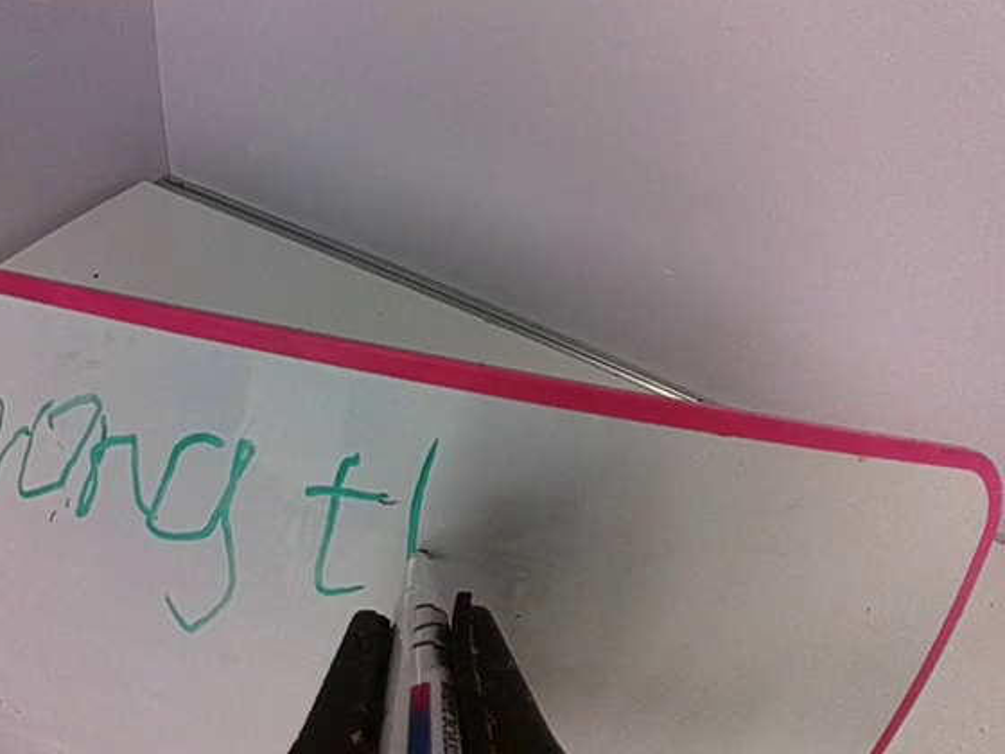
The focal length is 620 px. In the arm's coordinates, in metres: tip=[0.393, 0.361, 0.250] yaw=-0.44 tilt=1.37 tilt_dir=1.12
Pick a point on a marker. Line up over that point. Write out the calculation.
Marker: at (420, 726)
Going straight down, the gripper lands at: (431, 635)
Offset right in the image ~ -0.004 m
Offset up in the image ~ -0.023 m
Image right, in the arm's axes = (cos(yaw), sin(yaw)) = (cos(-0.44), sin(-0.44)) = (0.905, -0.426)
Image up, in the arm's axes = (-sin(yaw), cos(yaw)) = (0.426, 0.905)
Move = offset right * image right + offset up * image up = -0.004 * (0.905, -0.426) + (-0.023) * (0.426, 0.905) = (-0.013, -0.019) m
Target = tip + move = (0.393, 0.361) + (-0.013, -0.019) = (0.380, 0.342) m
Distance to move = sqrt((-0.013)**2 + (-0.019)**2) = 0.023 m
Lined up before moving (within 0.02 m)? 0.023 >= 0.02, so no
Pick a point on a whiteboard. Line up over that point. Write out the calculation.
Whiteboard: at (707, 578)
Going straight down, the gripper lands at: (431, 635)
Offset right in the image ~ 0.071 m
Offset up in the image ~ 0.023 m
Image right, in the arm's axes = (cos(yaw), sin(yaw)) = (cos(-0.44), sin(-0.44)) = (0.905, -0.426)
Image up, in the arm's axes = (-sin(yaw), cos(yaw)) = (0.426, 0.905)
Move = offset right * image right + offset up * image up = 0.071 * (0.905, -0.426) + 0.023 * (0.426, 0.905) = (0.074, -0.009) m
Target = tip + move = (0.393, 0.361) + (0.074, -0.009) = (0.467, 0.352) m
Distance to move = sqrt(0.074**2 + (-0.009)**2) = 0.075 m
Lined up before moving (within 0.02 m)? 0.075 >= 0.02, so no
